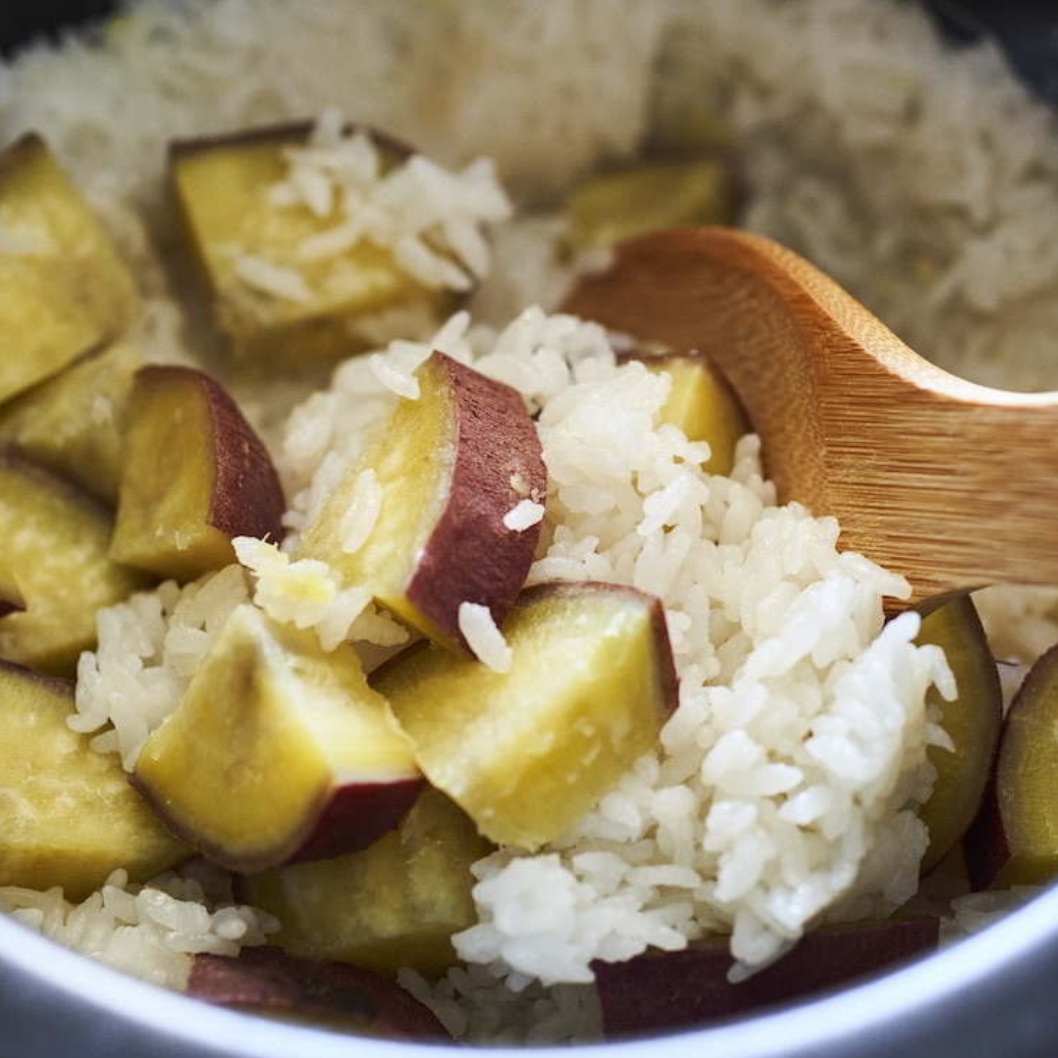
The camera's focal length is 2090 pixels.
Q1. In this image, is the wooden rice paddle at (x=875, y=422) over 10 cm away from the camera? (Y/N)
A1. Y

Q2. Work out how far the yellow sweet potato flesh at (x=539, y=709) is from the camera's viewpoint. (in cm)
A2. 24.6 cm

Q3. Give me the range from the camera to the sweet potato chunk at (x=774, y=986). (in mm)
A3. 249 mm

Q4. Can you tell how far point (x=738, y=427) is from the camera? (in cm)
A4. 29.7 cm

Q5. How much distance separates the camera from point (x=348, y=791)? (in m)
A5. 0.237 m

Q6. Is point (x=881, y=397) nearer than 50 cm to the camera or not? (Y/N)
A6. Y

